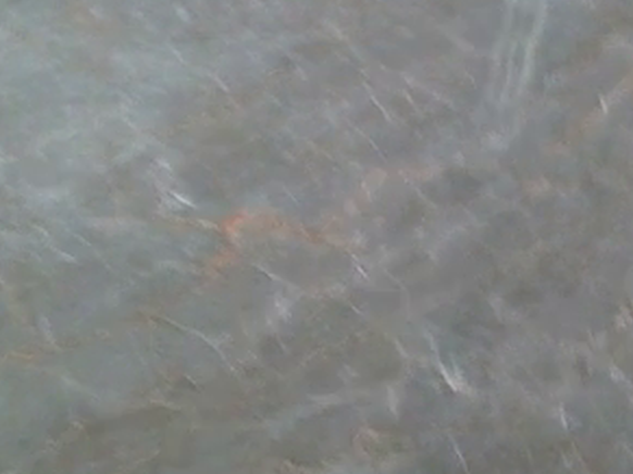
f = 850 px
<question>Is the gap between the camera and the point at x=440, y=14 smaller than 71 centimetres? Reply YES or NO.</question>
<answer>YES</answer>
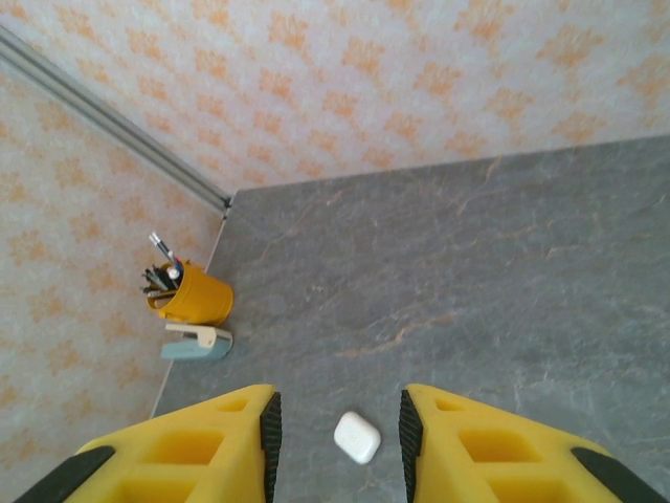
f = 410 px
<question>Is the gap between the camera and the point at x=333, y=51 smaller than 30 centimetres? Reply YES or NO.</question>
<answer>NO</answer>
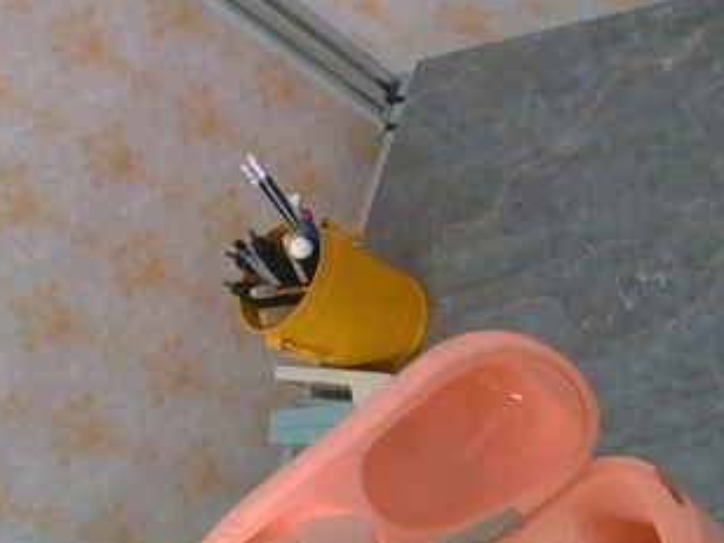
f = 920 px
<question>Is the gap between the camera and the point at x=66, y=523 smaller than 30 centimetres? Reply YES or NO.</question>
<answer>NO</answer>
